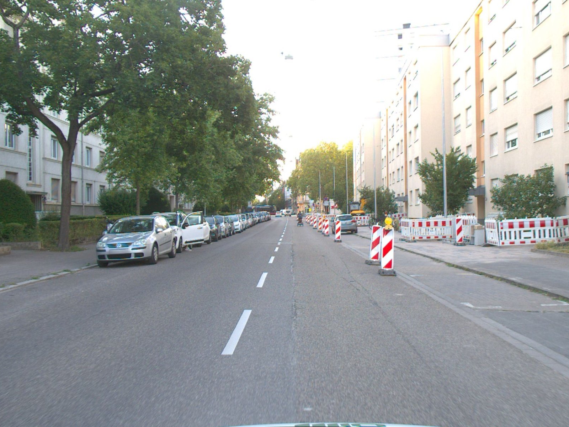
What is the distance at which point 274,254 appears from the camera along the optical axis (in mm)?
22095

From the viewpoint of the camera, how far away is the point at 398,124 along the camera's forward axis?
2624 inches

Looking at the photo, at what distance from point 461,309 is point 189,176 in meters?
40.1

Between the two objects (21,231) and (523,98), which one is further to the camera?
(523,98)

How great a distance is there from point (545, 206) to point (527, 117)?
202 inches

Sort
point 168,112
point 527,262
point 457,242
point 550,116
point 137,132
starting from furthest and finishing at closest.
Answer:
point 137,132
point 550,116
point 457,242
point 168,112
point 527,262

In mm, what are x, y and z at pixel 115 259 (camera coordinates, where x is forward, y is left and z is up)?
(17200, 4991, -1303)

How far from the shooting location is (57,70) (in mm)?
19085

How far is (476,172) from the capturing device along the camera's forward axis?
114 ft

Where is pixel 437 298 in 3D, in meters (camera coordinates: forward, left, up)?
(10.60, -2.86, -1.51)

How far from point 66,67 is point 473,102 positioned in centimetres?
3082

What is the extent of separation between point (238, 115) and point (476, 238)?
1177cm

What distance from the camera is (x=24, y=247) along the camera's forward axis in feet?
78.8

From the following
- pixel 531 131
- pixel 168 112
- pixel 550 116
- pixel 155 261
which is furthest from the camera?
pixel 531 131

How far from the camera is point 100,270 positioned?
55.7ft

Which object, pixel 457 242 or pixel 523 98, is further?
pixel 523 98

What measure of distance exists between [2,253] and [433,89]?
38072mm

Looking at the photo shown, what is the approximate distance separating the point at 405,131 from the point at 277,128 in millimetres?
19942

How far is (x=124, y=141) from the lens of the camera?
109 ft

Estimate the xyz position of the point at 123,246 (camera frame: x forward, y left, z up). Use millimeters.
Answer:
(17242, 4773, -939)

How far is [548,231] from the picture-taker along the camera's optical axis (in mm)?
24870

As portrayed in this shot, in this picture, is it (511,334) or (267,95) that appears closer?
(511,334)

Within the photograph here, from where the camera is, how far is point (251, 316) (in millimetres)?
8721
